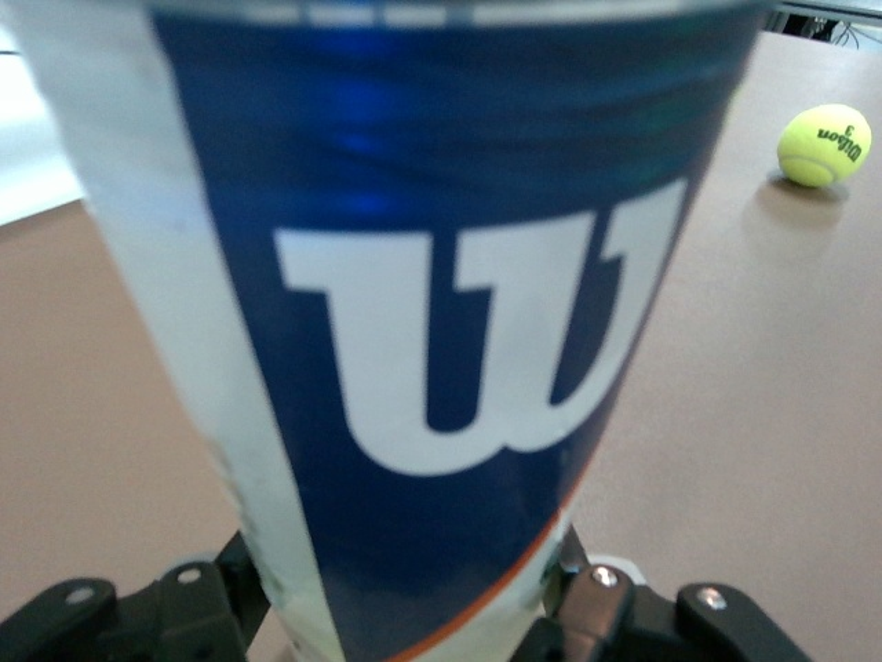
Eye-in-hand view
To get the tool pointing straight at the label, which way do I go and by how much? right 1 cm, then up 7 cm
